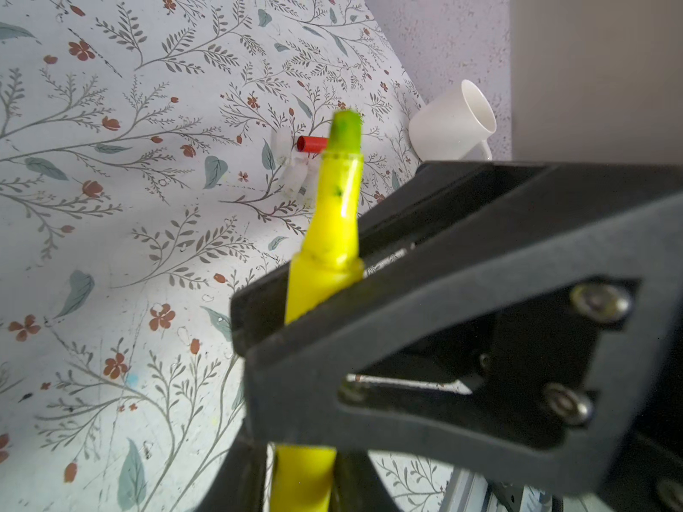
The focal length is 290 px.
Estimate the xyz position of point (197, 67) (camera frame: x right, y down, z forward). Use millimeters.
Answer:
(-137, -168, 254)

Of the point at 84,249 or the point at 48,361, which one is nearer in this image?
the point at 48,361

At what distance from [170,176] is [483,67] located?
1.803ft

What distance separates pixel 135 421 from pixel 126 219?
12.2cm

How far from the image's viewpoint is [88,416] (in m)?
0.14

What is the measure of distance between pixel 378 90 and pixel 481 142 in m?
0.17

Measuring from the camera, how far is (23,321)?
13.3 centimetres

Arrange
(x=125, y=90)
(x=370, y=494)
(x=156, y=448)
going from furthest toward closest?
(x=125, y=90) > (x=156, y=448) > (x=370, y=494)

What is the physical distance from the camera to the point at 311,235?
0.05 m

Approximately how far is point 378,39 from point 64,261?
21.84 inches

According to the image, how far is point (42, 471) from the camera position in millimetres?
125

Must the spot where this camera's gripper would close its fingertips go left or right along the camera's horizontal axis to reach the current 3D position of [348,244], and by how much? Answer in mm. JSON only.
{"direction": "right", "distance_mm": 16}

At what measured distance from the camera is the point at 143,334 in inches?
6.65

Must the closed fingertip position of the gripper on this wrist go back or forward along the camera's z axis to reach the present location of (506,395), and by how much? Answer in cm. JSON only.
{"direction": "back", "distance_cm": 1.9}

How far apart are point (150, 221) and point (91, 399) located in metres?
0.11

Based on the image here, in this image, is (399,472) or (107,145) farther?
(399,472)

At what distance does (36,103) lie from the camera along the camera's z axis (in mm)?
163

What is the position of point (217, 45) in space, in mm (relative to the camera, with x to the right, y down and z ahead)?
(-128, -204, 278)

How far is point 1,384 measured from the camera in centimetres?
12.2

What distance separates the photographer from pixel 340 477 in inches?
2.59

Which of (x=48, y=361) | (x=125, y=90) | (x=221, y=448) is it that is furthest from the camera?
(x=125, y=90)

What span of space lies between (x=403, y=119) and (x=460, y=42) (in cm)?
18.6

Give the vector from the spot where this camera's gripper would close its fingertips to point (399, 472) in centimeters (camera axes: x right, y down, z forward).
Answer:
(6.5, 13.2, 17.7)

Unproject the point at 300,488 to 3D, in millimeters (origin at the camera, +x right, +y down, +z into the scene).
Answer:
(-10, 49, 65)

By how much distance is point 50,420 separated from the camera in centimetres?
13.1

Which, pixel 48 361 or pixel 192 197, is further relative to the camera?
pixel 192 197

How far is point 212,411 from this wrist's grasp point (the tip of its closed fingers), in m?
0.12
